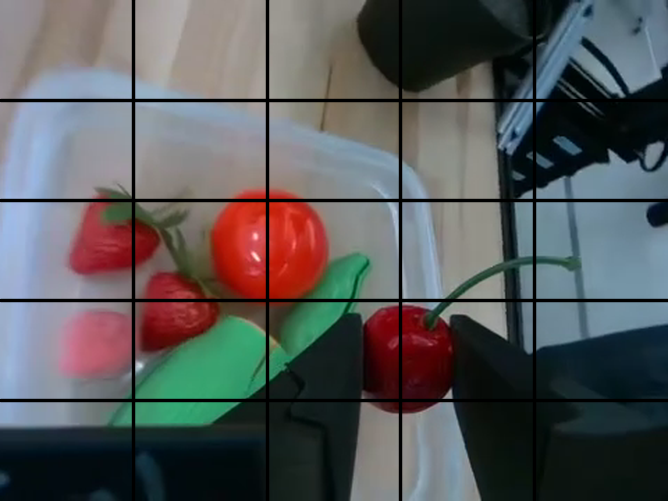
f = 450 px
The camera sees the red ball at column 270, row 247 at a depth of 8.8 inches.
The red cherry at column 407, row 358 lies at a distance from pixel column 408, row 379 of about 0.2 inches.
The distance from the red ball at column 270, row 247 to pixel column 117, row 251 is 2.8 inches.
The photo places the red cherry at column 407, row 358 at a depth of 3.7 inches.
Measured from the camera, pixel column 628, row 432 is 1.7 inches away.
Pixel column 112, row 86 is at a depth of 9.7 inches.
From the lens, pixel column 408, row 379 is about 3.8 inches away.
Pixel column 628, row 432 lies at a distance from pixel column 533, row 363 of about 1.4 inches.
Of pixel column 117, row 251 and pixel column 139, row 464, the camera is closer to pixel column 139, row 464.
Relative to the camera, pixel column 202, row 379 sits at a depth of 7.7 inches.
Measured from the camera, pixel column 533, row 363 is 3.0 inches away.
